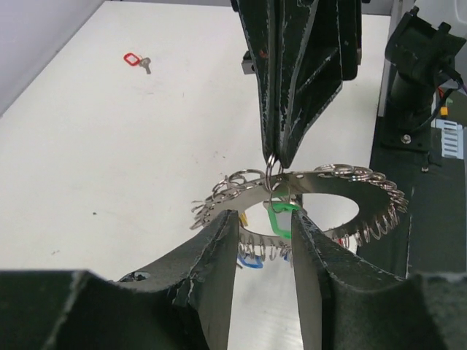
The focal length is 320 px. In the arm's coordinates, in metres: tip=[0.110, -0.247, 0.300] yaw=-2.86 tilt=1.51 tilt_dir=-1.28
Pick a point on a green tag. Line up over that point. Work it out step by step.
Green tag: pixel (284, 207)
Where the gripper would land: (285, 331)
Gap right in the picture ≈ 0.010 m
Gap up in the picture ≈ 0.013 m
Picture right, in the arm's axes = (cos(yaw), sin(yaw)) = (cos(-2.86), sin(-2.86)) = (-0.961, -0.278)
Picture up, in the arm's axes = (-sin(yaw), cos(yaw)) = (0.278, -0.961)
Move = gap right × picture right + gap up × picture up = 0.010 × (-0.961, -0.278) + 0.013 × (0.278, -0.961) = (-0.006, -0.015) m
Goal = tip + move = (0.110, -0.247) + (-0.006, -0.015) = (0.104, -0.262) m
Distance to move = √((-0.006)² + (-0.015)²) = 0.016 m
Lined up to begin with (within 0.02 m)? 0.016 < 0.02, so yes
